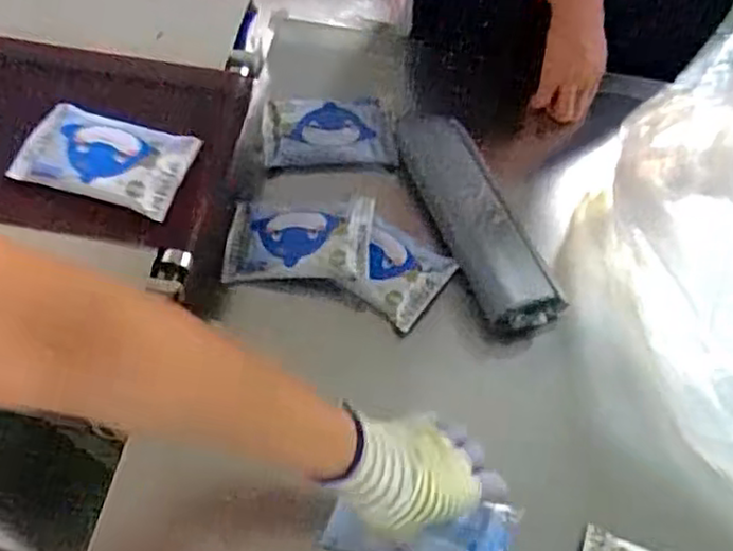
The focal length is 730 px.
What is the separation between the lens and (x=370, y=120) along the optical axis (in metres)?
0.771

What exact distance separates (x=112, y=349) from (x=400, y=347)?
620 mm

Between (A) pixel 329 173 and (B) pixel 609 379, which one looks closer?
(A) pixel 329 173

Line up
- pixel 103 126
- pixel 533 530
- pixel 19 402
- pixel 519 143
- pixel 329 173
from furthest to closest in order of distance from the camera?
pixel 533 530, pixel 519 143, pixel 329 173, pixel 103 126, pixel 19 402

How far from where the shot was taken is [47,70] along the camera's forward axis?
69.9 cm

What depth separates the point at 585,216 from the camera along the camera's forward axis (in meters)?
0.792

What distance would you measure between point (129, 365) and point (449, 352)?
24.21 inches

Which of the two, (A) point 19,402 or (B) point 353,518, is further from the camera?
(B) point 353,518

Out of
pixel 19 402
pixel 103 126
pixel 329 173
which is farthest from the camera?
pixel 329 173

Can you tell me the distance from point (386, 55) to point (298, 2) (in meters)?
0.310

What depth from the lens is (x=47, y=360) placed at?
0.358 m

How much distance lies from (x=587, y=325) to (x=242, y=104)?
44.6 centimetres

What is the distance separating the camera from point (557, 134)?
31.96 inches

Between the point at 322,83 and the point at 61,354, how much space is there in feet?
2.073

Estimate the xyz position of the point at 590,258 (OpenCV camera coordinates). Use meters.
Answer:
(0.246, -0.019, 0.807)

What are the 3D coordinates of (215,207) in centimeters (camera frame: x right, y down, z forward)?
(-15.0, -6.8, 73.2)

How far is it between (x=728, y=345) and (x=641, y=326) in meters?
0.075

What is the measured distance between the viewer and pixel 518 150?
0.853 m

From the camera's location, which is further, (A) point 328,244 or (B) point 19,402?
(A) point 328,244

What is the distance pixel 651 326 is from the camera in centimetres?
67.2

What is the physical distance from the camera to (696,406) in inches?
25.52

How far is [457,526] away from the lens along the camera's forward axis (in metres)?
0.575

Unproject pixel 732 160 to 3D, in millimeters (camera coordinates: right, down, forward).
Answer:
(377, -119, 758)
